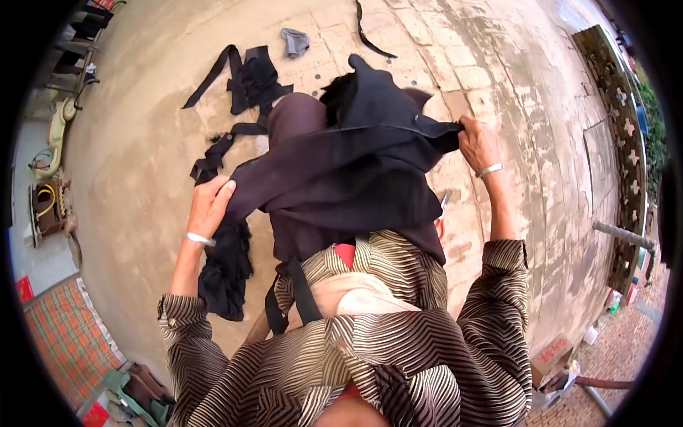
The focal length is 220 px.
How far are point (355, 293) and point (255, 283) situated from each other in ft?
2.357

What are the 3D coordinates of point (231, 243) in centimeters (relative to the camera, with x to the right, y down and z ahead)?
(-44.2, 11.5, 78.4)

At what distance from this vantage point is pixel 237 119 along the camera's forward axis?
29.46 inches

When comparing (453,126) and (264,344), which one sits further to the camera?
(453,126)

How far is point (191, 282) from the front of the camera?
0.916 ft

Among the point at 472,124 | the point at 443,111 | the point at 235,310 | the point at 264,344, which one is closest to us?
the point at 264,344

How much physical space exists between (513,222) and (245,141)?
0.871 meters

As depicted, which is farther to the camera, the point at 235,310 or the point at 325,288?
the point at 235,310

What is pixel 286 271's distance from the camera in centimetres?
39.5

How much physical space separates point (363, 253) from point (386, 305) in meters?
0.090

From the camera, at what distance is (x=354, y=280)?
0.325 metres

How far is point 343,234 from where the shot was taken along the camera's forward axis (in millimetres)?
402

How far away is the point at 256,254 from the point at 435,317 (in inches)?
30.19

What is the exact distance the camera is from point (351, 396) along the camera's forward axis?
0.150 meters

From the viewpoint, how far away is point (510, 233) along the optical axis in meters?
0.273

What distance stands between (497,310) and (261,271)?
33.63 inches

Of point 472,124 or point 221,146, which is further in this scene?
point 221,146

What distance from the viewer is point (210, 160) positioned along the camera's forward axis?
76.6 cm

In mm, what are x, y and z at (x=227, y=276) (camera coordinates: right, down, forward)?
(-492, 265, 814)

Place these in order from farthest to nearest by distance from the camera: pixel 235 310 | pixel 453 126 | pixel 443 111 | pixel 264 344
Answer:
pixel 235 310
pixel 443 111
pixel 453 126
pixel 264 344

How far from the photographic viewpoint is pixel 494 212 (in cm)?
29.9

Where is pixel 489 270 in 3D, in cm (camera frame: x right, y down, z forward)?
(24.7, 9.4, 29.9)

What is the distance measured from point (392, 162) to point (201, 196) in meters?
0.304
